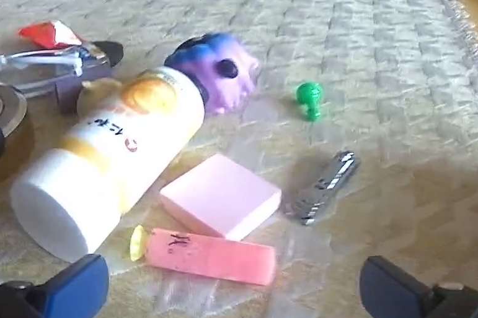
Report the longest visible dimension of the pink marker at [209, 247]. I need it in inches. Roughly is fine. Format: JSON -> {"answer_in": 2}
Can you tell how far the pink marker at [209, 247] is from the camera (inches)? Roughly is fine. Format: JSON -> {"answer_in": 7}
